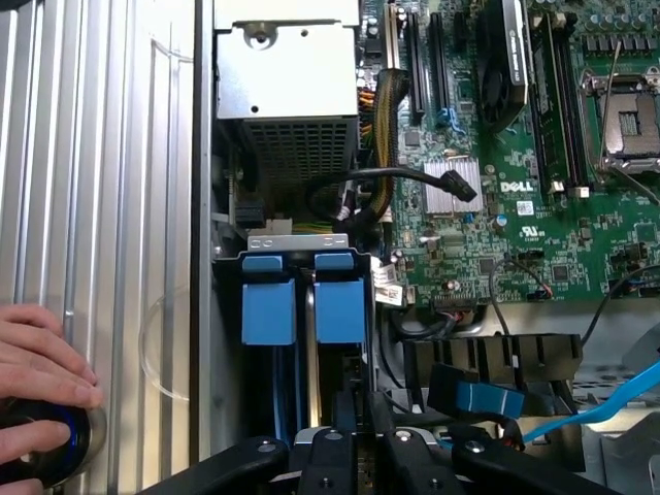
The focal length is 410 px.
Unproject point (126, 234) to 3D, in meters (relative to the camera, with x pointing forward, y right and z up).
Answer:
(0.343, -0.173, 0.015)

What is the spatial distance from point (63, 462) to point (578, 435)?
1.096 feet

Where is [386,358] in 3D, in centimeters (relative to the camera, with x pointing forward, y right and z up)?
(31.5, 4.4, -8.2)

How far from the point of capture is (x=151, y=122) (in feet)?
1.175

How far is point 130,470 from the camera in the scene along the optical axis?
0.314 meters

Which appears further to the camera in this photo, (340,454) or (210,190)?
(210,190)

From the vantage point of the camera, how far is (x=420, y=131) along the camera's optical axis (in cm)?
33.4

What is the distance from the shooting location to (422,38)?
0.343m

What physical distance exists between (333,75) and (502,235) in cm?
20.7

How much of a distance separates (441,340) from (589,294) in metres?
0.162

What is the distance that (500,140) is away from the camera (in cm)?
33.4

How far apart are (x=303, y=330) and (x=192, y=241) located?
62 mm

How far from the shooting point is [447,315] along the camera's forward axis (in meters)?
0.306

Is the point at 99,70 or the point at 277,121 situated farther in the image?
the point at 99,70

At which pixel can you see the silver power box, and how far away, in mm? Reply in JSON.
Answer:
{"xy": [289, 73], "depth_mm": 181}

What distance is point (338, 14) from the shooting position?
0.605 feet

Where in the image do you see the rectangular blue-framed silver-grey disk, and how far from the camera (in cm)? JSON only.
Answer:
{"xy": [340, 299], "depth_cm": 17.6}

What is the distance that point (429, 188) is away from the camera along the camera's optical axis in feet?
1.050

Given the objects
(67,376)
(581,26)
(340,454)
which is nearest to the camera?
(340,454)
